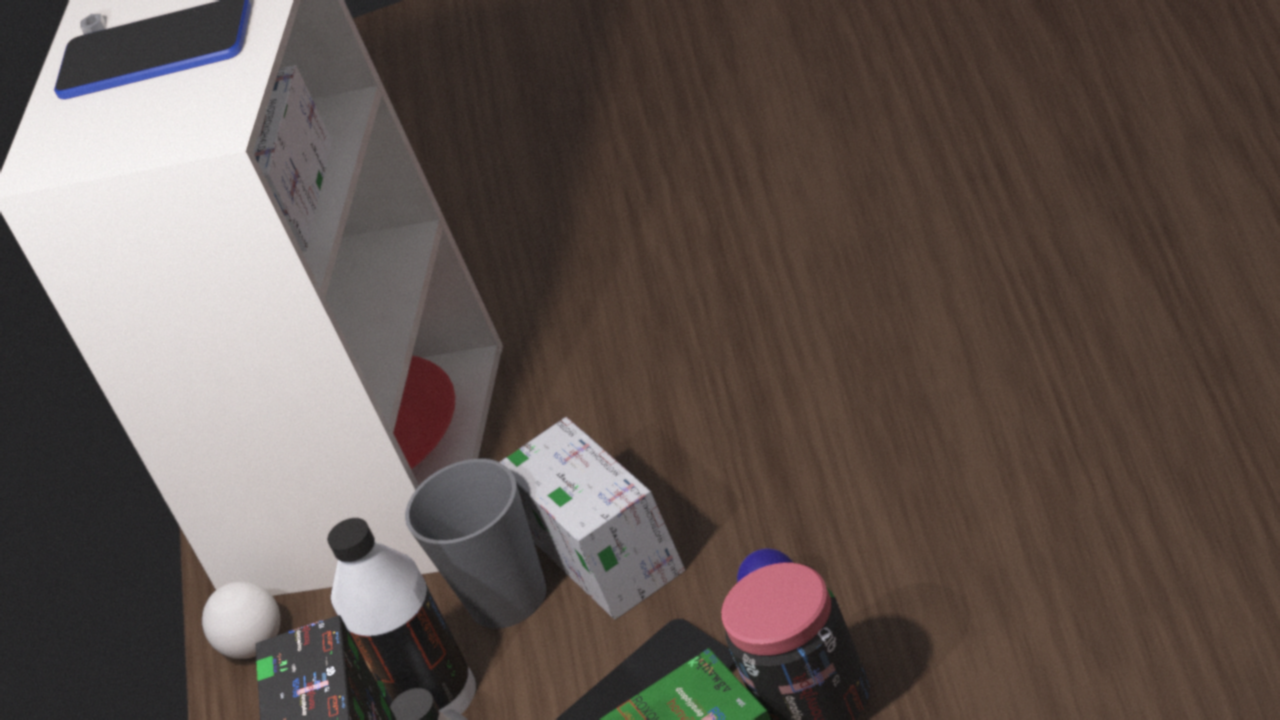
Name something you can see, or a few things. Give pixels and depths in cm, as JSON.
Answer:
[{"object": "bottle", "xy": [396, 618], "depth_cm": 230.3}, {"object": "jar", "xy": [794, 645], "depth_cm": 218.5}]

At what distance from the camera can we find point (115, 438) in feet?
12.887

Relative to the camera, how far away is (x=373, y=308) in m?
2.516

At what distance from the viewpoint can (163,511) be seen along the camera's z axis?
3799mm

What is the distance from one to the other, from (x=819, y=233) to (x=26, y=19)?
232.3 cm

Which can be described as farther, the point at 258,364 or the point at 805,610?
the point at 258,364

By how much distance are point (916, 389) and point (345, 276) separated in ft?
1.452

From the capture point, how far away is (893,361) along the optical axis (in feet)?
8.217

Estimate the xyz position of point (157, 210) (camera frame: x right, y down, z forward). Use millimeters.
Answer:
(-326, -101, 2281)

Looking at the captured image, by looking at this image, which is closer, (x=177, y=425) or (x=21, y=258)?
(x=177, y=425)

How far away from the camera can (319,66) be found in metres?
2.484

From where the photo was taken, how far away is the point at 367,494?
8.021 feet

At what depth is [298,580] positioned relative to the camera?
2.516 m

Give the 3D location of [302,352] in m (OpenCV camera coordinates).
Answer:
(-0.236, -0.005, 2.356)

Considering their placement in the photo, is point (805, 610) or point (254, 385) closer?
point (805, 610)

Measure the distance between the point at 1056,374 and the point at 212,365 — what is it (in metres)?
0.606

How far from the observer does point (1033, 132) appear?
265.4cm

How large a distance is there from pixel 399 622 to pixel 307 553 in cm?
20.9
